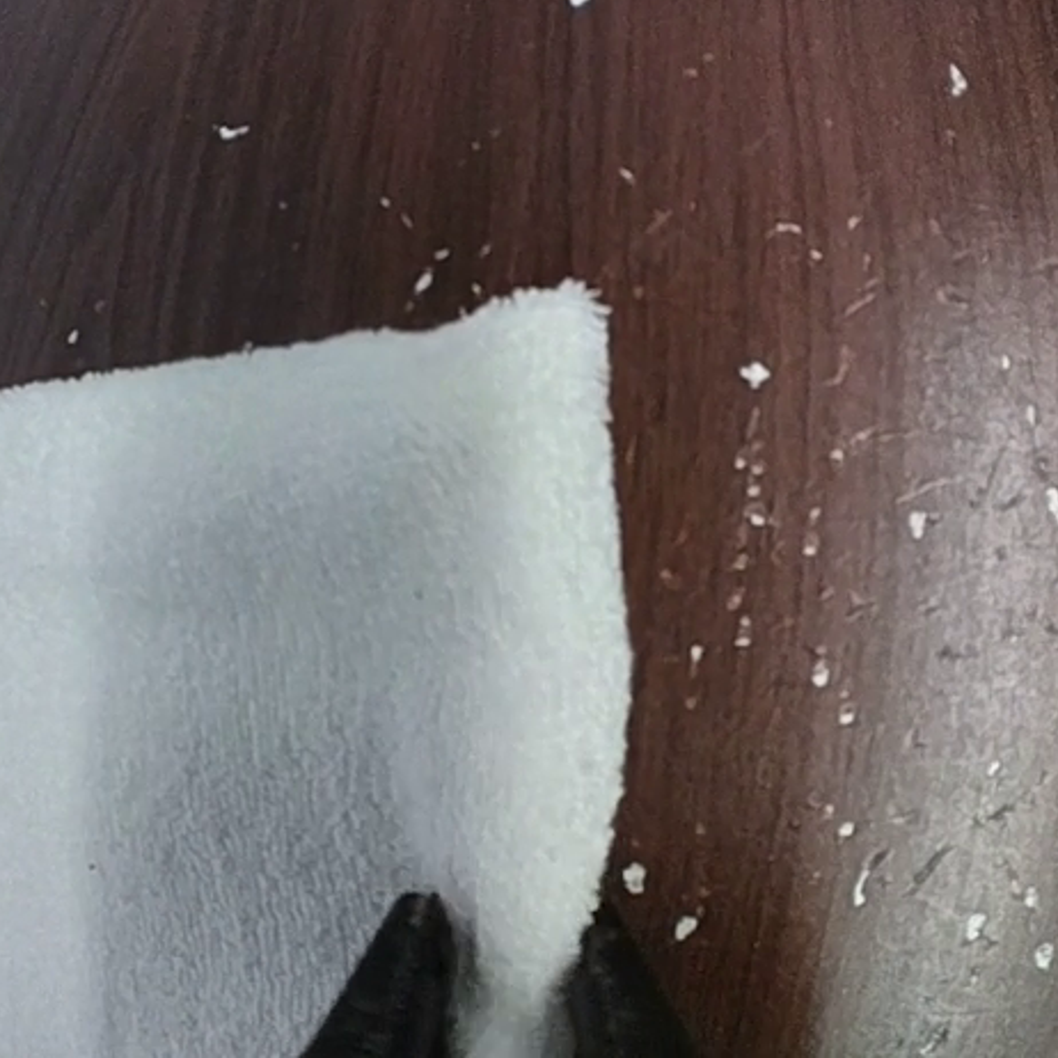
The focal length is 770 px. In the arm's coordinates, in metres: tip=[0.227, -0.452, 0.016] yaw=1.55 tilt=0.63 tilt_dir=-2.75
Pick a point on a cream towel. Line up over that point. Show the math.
Cream towel: at (202, 646)
Spot straight below the gripper: (504, 930)
Gap right in the picture ≈ -0.048 m
Gap up in the picture ≈ 0.037 m
Picture right, in the arm's axes = (cos(yaw), sin(yaw)) = (cos(1.55), sin(1.55)) = (0.021, 1.000)
Picture up, in the arm's axes = (-sin(yaw), cos(yaw)) = (-1.000, 0.021)
Move = gap right · picture right + gap up · picture up = -0.048 · (0.021, 1.000) + 0.037 · (-1.000, 0.021) = (-0.038, -0.047) m
New position = tip + move = (0.227, -0.452) + (-0.038, -0.047) = (0.189, -0.499) m
Length of the move = √((-0.038)² + (-0.047)²) = 0.060 m
Lined up already (within 0.02 m)? 0.060 ≥ 0.02, so no
